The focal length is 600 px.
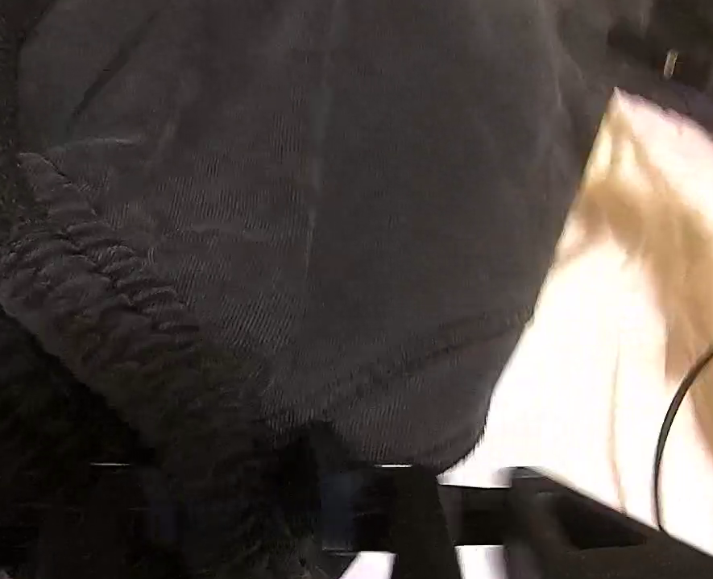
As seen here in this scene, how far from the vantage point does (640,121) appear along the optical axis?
1.306 feet

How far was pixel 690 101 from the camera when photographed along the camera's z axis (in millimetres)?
432

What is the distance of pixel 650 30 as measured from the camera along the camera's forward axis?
14.99 inches

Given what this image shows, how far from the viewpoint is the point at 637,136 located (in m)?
0.390

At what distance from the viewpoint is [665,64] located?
1.271 ft
